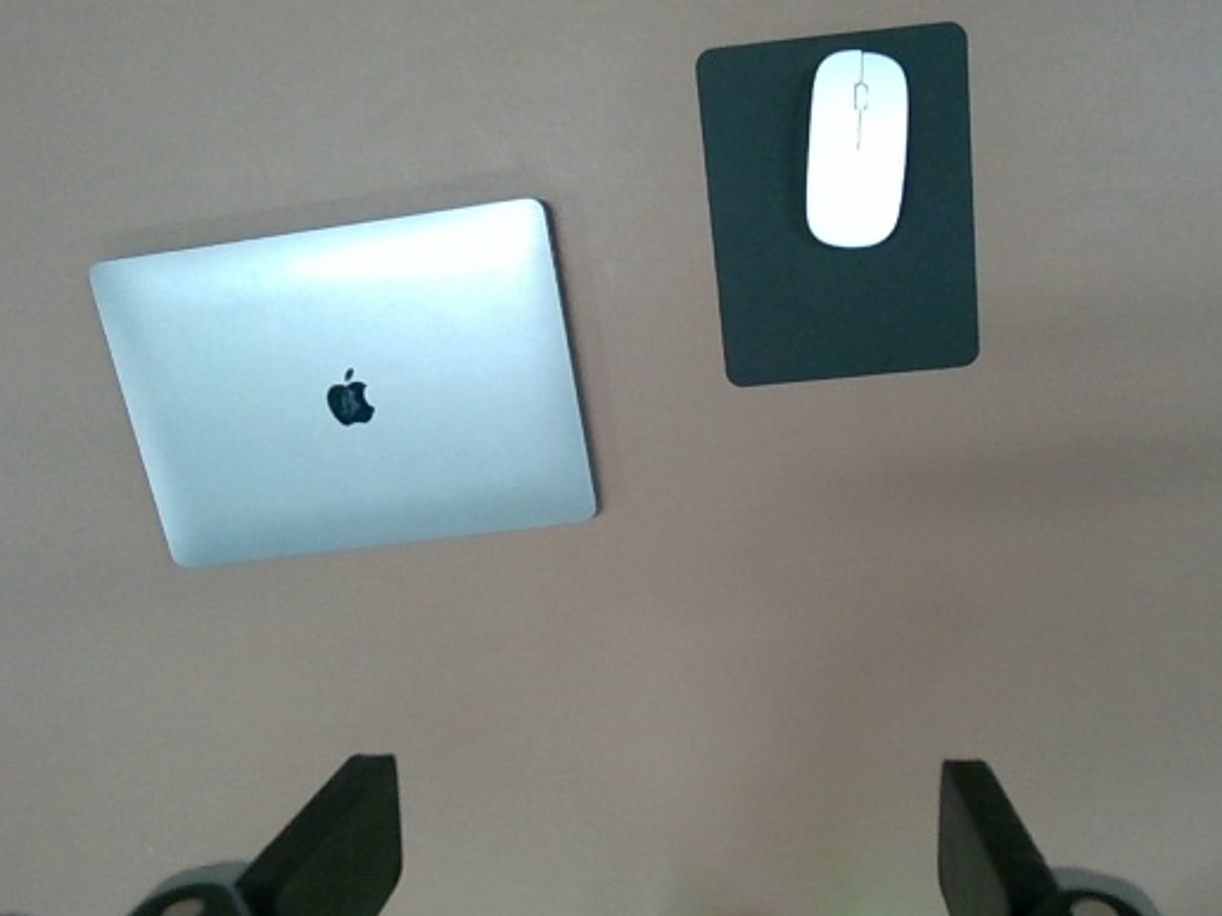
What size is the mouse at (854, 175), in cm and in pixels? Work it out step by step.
Actual size ≈ 11.2 cm
Opposite edges: (850, 248), (863, 52)
Size in pixels = √((863 - 850)² + (248 - 52)²) = 196 px
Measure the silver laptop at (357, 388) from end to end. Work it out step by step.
Actual size ≈ 30.4 cm
Opposite edges: (133, 422), (570, 357)
Size in pixels = √((570 - 133)² + (422 - 357)²) = 442 px
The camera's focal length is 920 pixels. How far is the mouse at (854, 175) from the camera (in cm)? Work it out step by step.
Distance from the camera = focal length × actual size / size in pixels = 920 × 11.2 / 196 = 52.6 cm
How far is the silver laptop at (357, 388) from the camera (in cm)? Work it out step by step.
Distance from the camera = focal length × actual size / size in pixels = 920 × 30.4 / 442 = 63.3 cm
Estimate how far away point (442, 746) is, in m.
0.68
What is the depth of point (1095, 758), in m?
0.67
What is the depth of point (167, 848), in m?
0.70
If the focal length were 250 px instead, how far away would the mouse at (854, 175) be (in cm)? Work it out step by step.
Distance from the camera = focal length × actual size / size in pixels = 250 × 11.2 / 196 = 14.3 cm
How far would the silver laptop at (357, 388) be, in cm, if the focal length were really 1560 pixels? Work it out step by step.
Distance from the camera = focal length × actual size / size in pixels = 1560 × 30.4 / 442 = 107.3 cm
